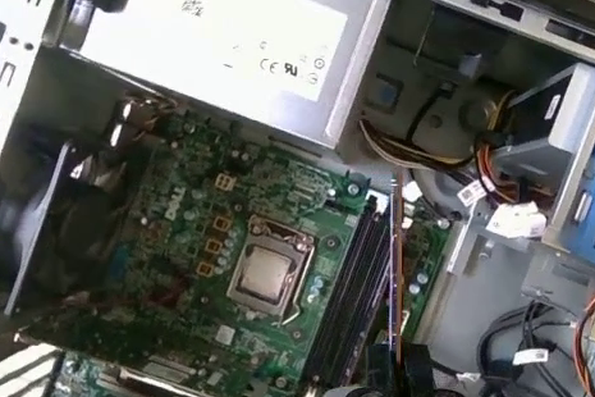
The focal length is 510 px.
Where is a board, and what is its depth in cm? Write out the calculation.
Position in the image: (166, 320)
Edges: (155, 376), (241, 140)
Span in pixels = √((241 − 155)² + (376 − 140)²) = 251 px
True span ≈ 17.4 cm
Depth = focal length × true span / span in pixels = 510 × 17.4 / 251 = 35.4 cm
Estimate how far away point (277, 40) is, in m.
0.236
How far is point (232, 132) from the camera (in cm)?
38.6
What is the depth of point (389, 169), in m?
0.389
